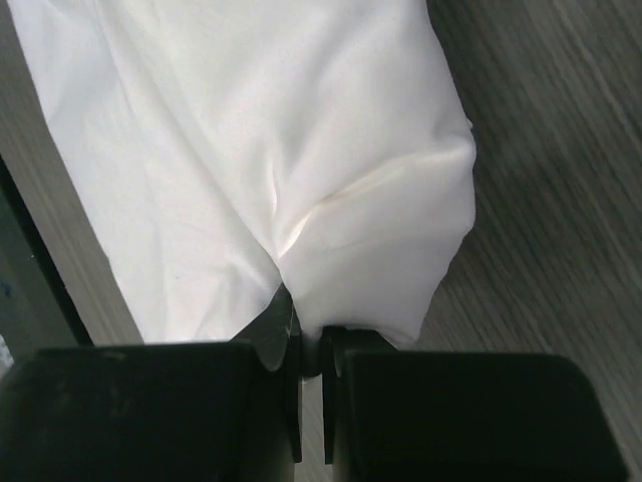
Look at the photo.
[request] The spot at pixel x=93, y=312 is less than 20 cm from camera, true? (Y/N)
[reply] N.
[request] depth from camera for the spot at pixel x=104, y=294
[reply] 26.8 cm.
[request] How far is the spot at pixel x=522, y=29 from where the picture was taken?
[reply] 12.5 cm.
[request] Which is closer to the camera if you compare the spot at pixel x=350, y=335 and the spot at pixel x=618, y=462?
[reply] The spot at pixel x=618, y=462.
